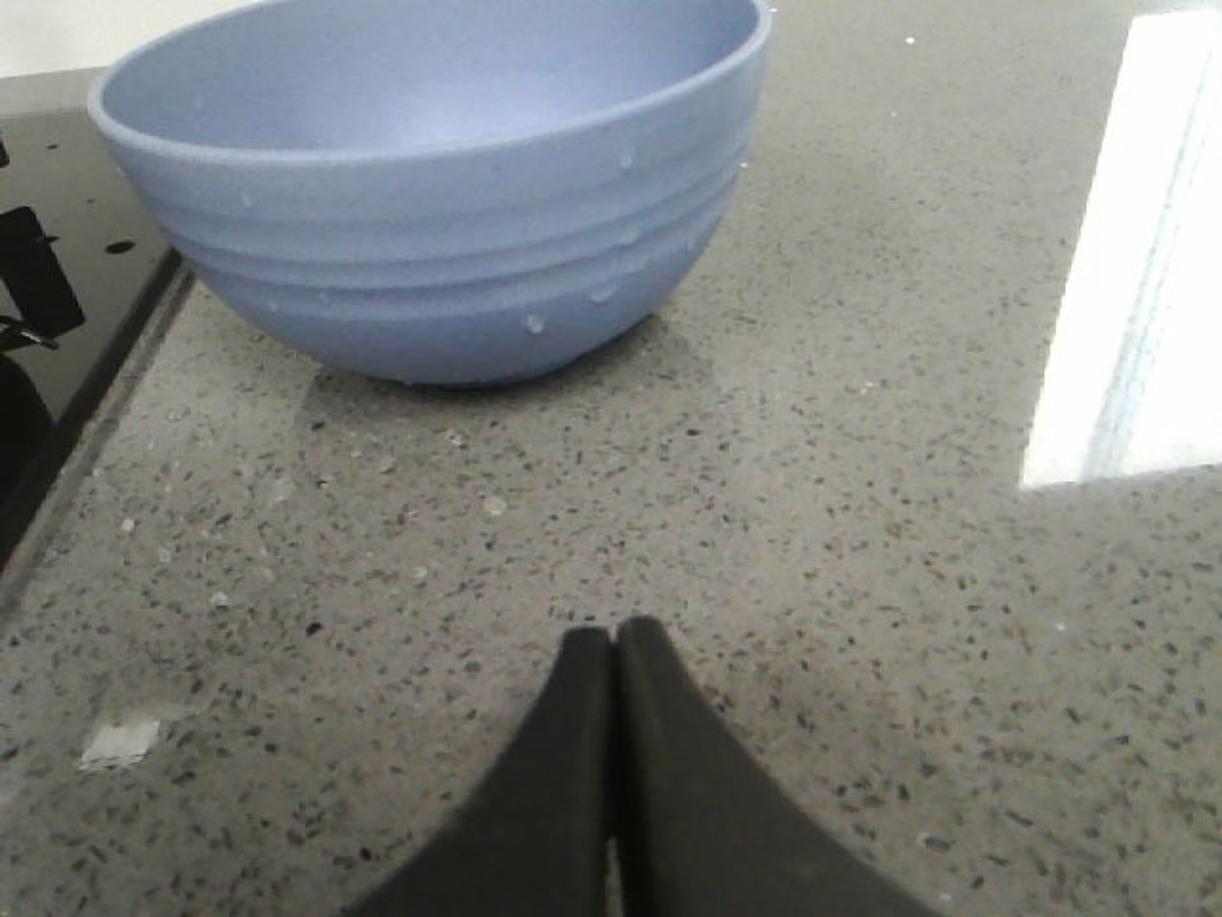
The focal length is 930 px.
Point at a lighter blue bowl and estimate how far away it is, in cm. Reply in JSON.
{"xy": [447, 191], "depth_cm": 15.9}
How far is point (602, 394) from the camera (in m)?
0.227
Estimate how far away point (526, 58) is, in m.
0.291
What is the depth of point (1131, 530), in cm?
17.8
